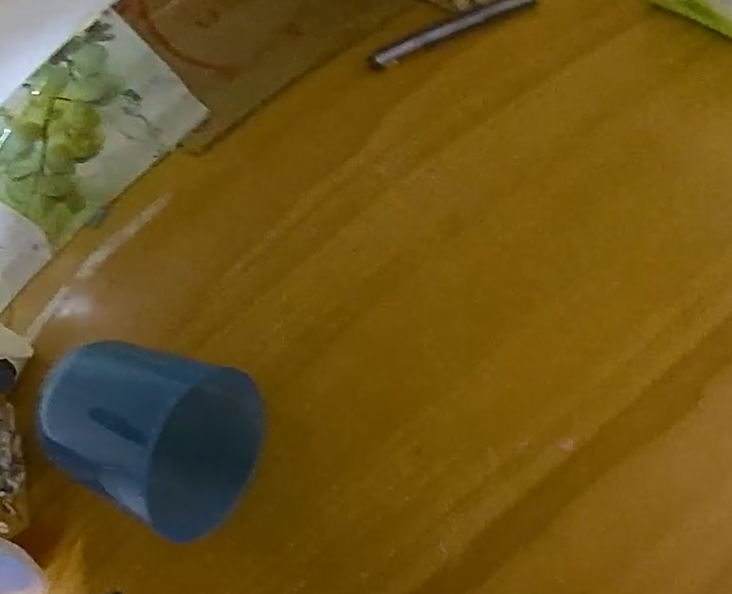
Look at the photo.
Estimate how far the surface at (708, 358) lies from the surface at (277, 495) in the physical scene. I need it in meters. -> 0.179 meters.
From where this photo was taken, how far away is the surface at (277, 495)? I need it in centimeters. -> 23.0 centimeters.
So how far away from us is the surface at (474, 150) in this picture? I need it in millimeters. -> 285 millimeters.
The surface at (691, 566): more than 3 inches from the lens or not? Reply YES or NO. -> YES.
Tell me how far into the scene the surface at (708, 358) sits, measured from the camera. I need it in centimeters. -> 19.4 centimeters.
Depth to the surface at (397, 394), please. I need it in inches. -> 9.2 inches.
